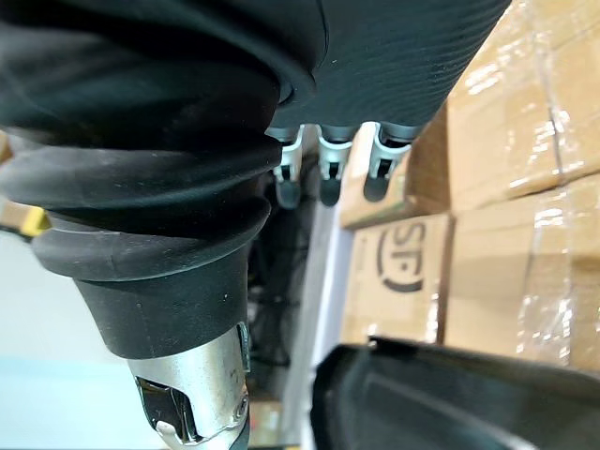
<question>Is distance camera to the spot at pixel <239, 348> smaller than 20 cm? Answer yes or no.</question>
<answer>yes</answer>
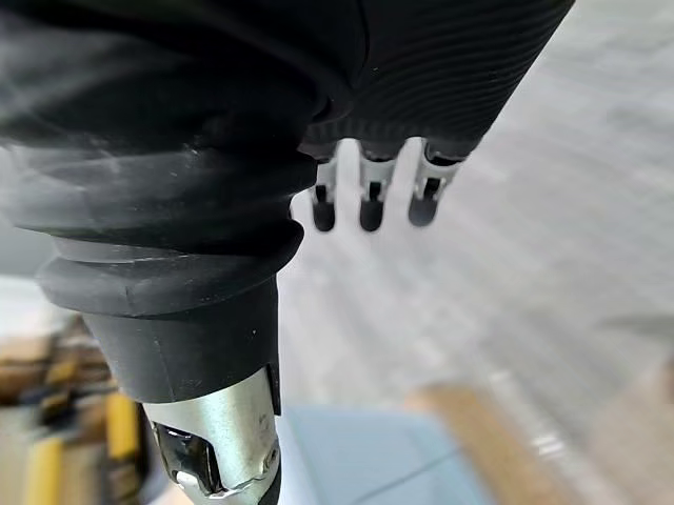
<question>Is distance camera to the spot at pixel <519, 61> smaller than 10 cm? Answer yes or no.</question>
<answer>yes</answer>
